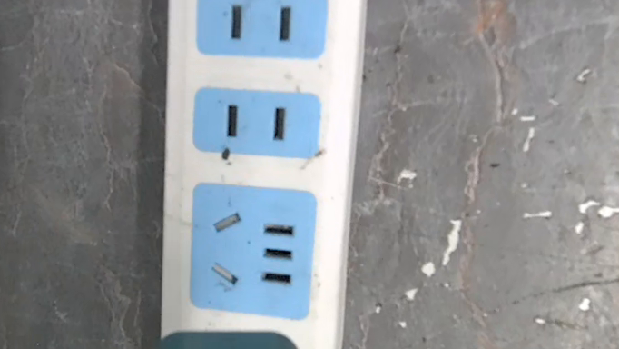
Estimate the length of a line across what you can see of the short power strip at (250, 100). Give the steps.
True size ~ 5.1 cm
Endpoints: (167, 95), (358, 107)
Apparent size = sqrt((358 - 167)**2 + (107 - 95)**2) = 191 px
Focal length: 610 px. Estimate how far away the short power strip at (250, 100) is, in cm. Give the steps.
Depth = focal length * true size / apparent size = 610 * 5.1 / 191 = 16.3 cm
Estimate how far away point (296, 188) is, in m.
0.161
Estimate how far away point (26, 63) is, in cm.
20.1
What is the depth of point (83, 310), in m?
0.212
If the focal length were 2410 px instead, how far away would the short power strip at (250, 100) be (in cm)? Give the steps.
Depth = focal length * true size / apparent size = 2410 * 5.1 / 191 = 64.4 cm
